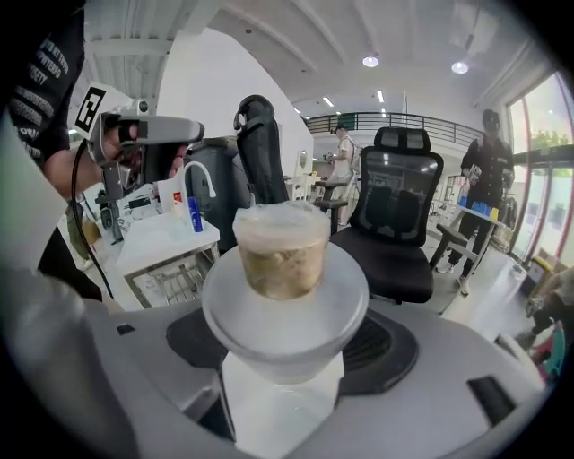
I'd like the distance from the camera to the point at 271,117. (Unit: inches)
18.6 in
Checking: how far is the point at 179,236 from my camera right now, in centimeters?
57.2 cm
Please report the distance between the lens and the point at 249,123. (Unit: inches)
21.7 in
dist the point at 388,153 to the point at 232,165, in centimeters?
108.9 cm
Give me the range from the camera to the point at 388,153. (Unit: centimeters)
67.3 cm
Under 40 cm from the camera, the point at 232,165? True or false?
false
